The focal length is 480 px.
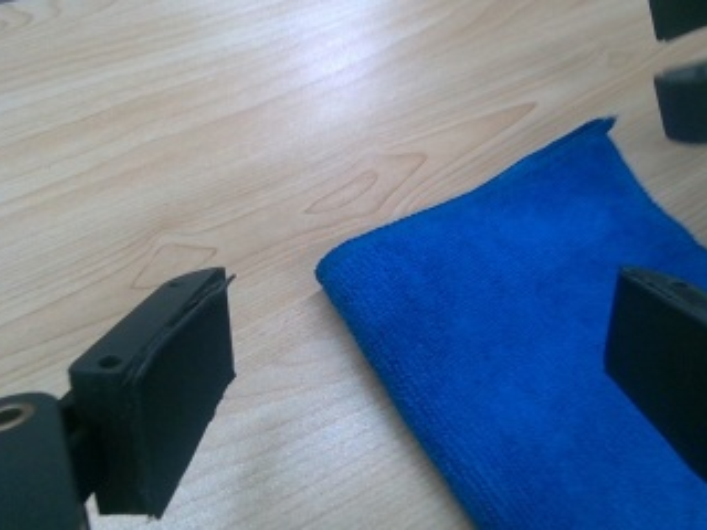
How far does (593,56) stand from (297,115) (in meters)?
0.174

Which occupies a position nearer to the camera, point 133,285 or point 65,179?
point 133,285

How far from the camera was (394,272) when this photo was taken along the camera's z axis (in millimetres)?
159

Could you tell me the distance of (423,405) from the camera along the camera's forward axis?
0.472ft

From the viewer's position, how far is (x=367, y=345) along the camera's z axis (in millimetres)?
151

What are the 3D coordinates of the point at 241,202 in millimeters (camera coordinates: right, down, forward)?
(-44, -25, 192)

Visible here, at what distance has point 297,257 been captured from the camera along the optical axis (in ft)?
0.592

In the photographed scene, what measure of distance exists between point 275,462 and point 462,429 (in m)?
0.057

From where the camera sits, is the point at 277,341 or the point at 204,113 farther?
the point at 204,113

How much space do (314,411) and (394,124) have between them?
0.135 metres

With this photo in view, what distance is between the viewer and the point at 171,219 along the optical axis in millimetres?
185

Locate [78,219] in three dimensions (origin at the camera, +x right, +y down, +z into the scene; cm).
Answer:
(-10.3, -1.7, 18.2)

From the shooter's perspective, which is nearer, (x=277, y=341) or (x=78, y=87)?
(x=277, y=341)

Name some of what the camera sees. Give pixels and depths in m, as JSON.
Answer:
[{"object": "cloth", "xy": [562, 341], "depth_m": 0.165}]

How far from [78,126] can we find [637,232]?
0.238 metres

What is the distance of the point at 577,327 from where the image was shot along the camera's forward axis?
0.553ft

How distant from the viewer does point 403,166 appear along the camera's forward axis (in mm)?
209

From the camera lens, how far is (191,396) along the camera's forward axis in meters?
0.078
